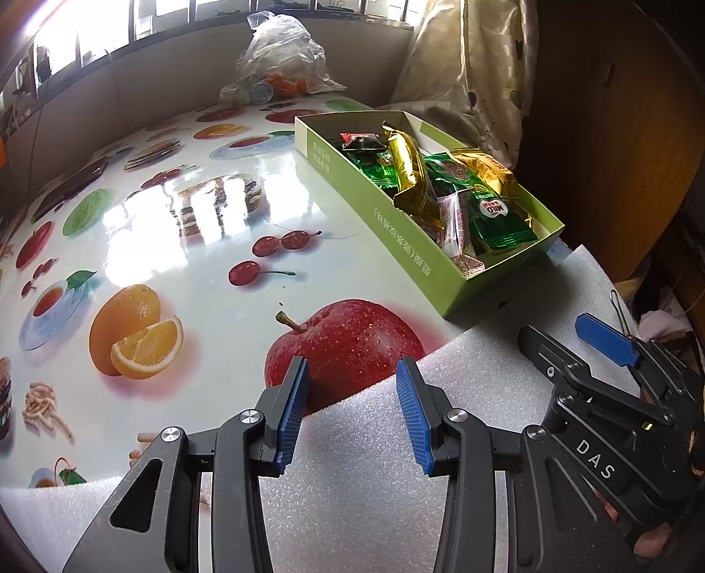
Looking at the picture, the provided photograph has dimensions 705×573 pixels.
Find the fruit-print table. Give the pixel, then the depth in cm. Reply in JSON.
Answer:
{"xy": [176, 229], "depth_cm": 17.9}

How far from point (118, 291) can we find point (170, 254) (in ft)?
0.16

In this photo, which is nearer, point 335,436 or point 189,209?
point 335,436

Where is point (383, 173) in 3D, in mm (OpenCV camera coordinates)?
(24, -88, 199)

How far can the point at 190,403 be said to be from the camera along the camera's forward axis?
0.11 m

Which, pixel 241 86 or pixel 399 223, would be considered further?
pixel 241 86

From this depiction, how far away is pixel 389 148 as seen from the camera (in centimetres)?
20.1

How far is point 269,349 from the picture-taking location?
0.431ft

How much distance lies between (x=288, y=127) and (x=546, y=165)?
31.17 inches

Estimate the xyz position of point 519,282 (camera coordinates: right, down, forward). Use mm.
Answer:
(125, -4, 176)

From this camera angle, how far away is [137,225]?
180 mm

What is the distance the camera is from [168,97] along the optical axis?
37.6 cm

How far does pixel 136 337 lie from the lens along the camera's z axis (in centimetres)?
12.2

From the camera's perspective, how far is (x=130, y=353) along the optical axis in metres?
0.12

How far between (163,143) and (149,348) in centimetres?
35.5

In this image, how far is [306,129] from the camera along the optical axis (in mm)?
225

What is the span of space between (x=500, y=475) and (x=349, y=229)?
0.18 meters

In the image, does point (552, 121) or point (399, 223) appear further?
point (552, 121)
